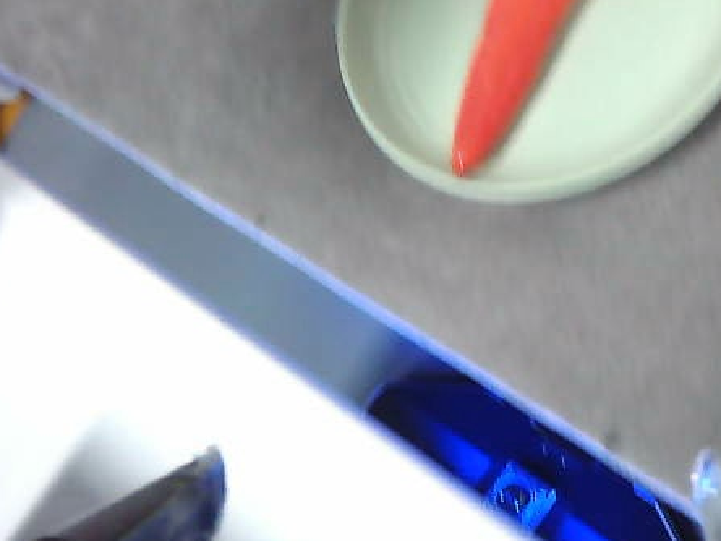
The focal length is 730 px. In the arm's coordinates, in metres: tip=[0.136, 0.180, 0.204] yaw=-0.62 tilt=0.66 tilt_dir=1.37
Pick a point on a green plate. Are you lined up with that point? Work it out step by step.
Green plate: at (658, 36)
Spot straight below the gripper: (594, 487)
Gap right in the picture ≈ 0.035 m
Gap up in the picture ≈ 0.203 m
Picture right, in the arm's axes = (cos(yaw), sin(yaw)) = (cos(-0.62), sin(-0.62)) = (0.814, -0.581)
Picture up, in the arm's axes = (-sin(yaw), cos(yaw)) = (0.581, 0.814)
Move = gap right · picture right + gap up · picture up = 0.035 · (0.814, -0.581) + 0.203 · (0.581, 0.814) = (0.146, 0.145) m
Target = tip + move = (0.136, 0.180) + (0.146, 0.145) = (0.282, 0.325) m
Length of the move = √(0.146² + 0.145²) = 0.206 m
Lined up (within 0.02 m)? 0.206 ≥ 0.02, so no
